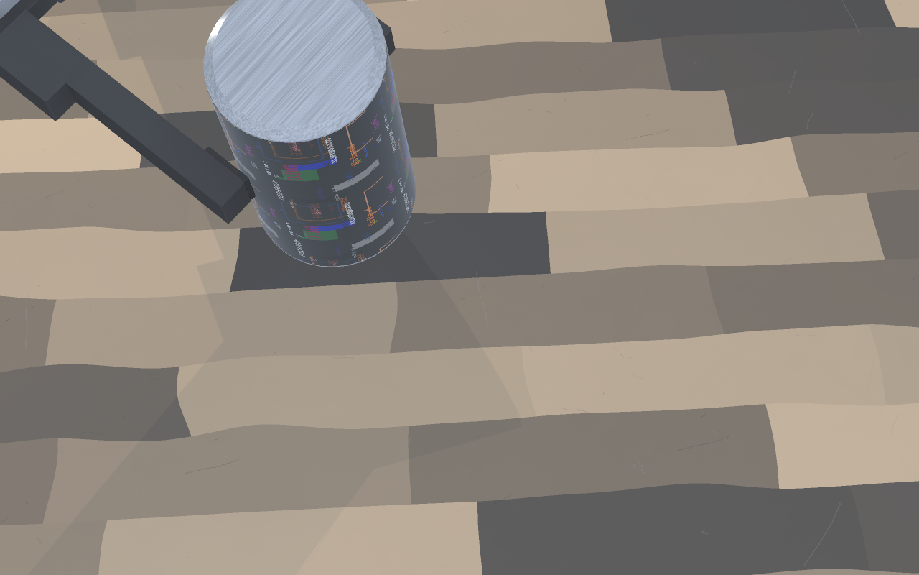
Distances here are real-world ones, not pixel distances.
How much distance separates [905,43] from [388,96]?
479 mm

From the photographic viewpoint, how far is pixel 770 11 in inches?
43.64

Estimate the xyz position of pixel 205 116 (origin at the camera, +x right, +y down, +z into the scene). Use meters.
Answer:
(-0.138, -0.093, 1.051)

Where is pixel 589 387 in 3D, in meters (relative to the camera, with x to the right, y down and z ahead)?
(0.060, 0.047, 0.895)

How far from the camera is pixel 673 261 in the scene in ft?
3.139

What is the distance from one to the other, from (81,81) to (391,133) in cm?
12.7

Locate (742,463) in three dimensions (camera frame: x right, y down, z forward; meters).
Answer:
(0.126, 0.079, 0.859)

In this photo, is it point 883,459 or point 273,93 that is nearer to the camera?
point 273,93

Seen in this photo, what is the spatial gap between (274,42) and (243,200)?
0.074 m

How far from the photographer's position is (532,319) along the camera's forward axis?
3.049 ft

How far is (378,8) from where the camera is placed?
112.0 centimetres

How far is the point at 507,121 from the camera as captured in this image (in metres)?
1.041

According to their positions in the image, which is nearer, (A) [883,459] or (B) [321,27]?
(B) [321,27]

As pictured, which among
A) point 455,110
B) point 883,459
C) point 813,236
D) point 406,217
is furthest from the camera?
point 455,110

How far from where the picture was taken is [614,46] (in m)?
1.088

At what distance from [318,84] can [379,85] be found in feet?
0.071

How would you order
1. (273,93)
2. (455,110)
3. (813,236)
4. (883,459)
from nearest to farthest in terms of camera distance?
(273,93)
(883,459)
(813,236)
(455,110)

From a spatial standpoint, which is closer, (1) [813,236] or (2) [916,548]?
(2) [916,548]

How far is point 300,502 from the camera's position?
2.786 ft

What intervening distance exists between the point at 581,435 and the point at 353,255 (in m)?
0.161

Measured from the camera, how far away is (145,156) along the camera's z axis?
74.9 centimetres

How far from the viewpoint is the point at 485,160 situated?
1017 mm

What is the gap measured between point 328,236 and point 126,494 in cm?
17.9
